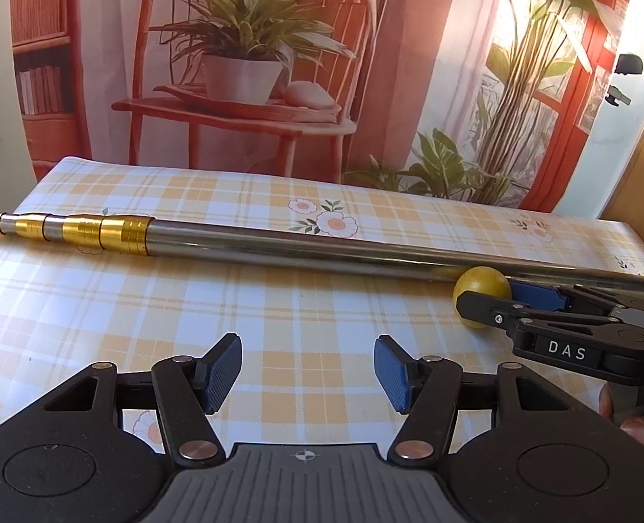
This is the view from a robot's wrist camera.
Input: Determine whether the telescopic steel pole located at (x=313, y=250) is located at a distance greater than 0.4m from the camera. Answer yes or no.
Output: no
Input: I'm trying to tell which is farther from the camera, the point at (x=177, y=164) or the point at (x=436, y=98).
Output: the point at (x=177, y=164)
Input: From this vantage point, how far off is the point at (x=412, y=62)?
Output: 0.553m
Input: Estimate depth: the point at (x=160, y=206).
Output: 0.312m
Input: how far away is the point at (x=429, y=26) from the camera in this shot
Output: 0.503m
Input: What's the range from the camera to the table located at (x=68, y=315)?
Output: 0.207m
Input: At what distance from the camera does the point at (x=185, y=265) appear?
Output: 0.262m
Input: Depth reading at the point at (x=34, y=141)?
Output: 0.605m
